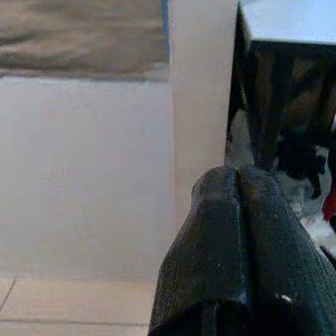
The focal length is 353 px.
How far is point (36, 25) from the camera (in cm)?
49.2
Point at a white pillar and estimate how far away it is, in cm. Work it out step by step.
Location: (205, 58)
Edge pixels: (172, 83), (230, 83)
Span in the image = 230 − 172 = 58 px
Real span ≈ 9.1 cm
Depth = focal length × real span / span in the image = 353 × 9.1 / 58 = 55.4 cm
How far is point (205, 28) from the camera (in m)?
0.502
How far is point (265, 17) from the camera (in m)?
0.473
